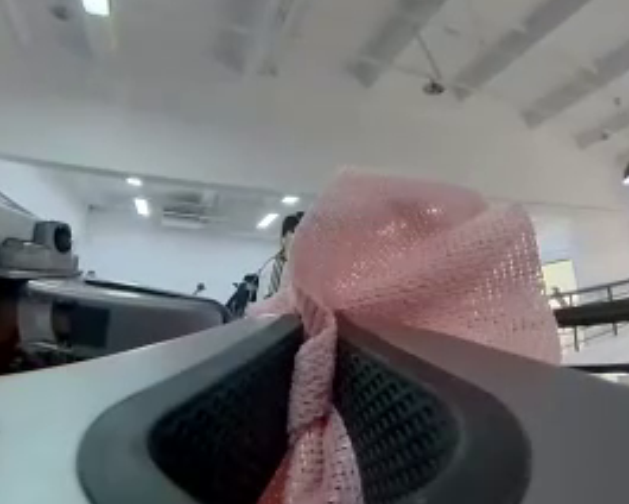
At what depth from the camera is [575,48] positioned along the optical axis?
3.396 m

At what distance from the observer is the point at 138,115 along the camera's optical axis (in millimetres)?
3099

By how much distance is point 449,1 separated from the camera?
2576 mm

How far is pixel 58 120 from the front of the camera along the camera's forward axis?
9.308 feet

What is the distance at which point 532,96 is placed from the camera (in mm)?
4505

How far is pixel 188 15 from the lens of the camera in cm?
262.8

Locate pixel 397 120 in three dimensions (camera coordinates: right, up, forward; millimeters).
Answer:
(1031, 1561, 4101)

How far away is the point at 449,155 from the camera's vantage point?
14.292 ft

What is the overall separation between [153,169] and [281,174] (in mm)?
1266

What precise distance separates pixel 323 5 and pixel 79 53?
2.557m

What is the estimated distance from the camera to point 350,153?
3.863m

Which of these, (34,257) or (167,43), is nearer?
(34,257)

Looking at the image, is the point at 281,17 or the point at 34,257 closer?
the point at 34,257

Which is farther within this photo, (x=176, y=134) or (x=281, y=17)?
(x=176, y=134)

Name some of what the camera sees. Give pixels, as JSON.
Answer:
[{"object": "pink cloth", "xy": [371, 300]}]

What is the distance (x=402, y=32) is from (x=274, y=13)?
4.490ft

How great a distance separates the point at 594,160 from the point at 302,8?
6.201 meters

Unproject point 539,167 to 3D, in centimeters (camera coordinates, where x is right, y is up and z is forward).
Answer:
(351.8, 112.3, 497.2)
